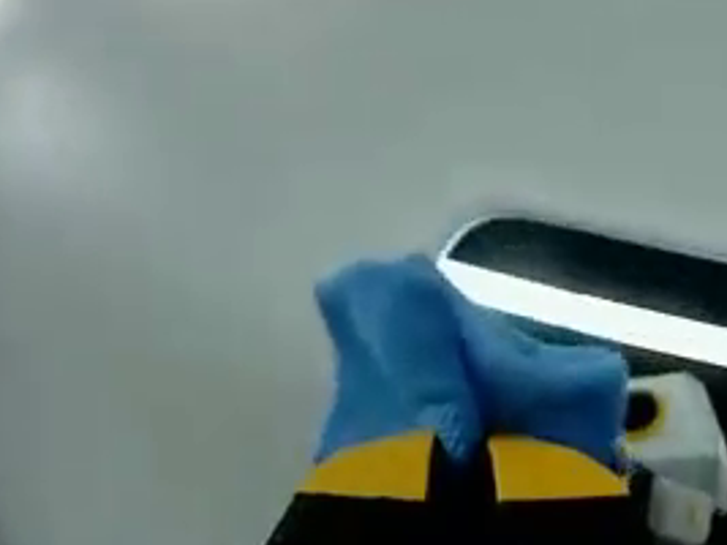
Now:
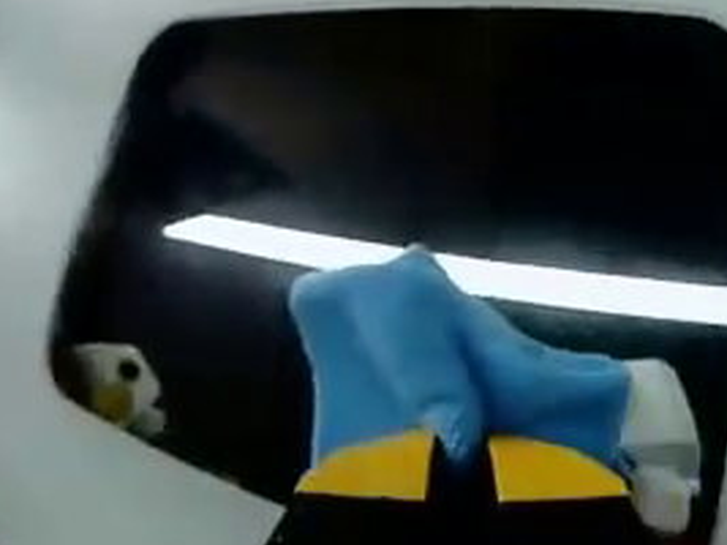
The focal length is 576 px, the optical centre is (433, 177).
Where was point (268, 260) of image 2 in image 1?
out of view
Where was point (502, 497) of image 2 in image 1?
on the gripper
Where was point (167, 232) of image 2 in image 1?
out of view
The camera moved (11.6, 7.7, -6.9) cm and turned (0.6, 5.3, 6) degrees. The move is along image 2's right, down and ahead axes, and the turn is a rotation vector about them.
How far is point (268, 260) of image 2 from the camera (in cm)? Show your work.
Match in image 1: out of view, so can't triangulate
Depth by eye ≈ 16.8 cm
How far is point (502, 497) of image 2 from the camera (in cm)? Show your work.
Match in image 1: it moves with the camera, so can't triangulate
Depth by eye ≈ 8.4 cm
